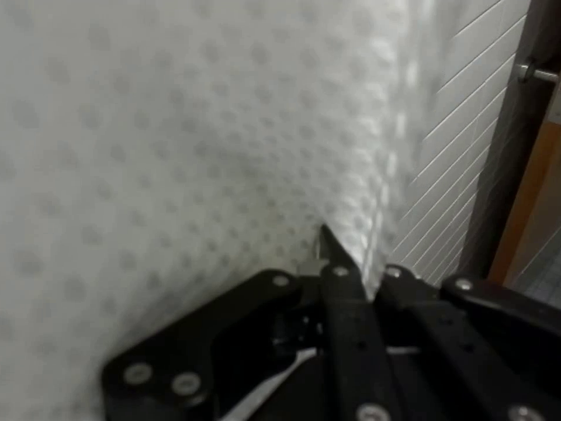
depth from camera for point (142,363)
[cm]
8.7 centimeters

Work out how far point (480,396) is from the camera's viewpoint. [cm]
7.5 centimeters

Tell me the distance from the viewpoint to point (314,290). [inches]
5.0 inches

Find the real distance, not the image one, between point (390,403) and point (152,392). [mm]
44 millimeters

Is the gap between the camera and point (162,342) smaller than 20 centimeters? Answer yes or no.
Yes

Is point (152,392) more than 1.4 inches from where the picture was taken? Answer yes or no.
Yes

